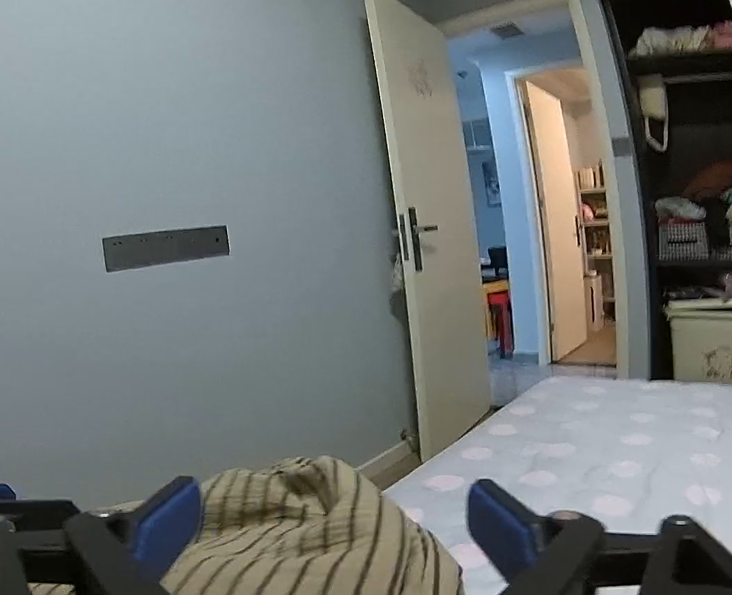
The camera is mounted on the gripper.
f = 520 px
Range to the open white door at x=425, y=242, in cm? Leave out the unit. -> 226.6
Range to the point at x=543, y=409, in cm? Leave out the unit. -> 136.0
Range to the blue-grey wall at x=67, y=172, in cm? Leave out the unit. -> 119.0
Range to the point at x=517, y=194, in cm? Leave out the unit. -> 375.0
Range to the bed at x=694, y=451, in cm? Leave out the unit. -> 93.1
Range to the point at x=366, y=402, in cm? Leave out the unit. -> 201.4
